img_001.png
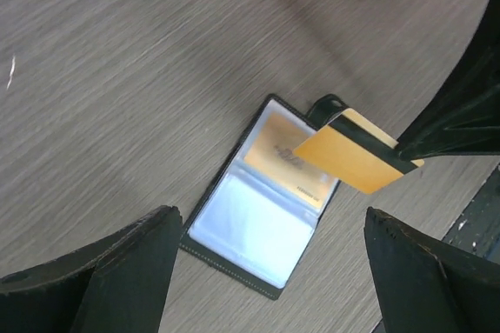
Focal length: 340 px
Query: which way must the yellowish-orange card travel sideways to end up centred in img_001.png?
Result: left
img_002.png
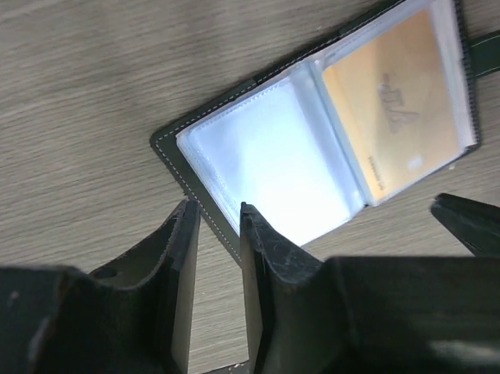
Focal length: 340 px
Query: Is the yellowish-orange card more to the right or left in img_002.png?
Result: right
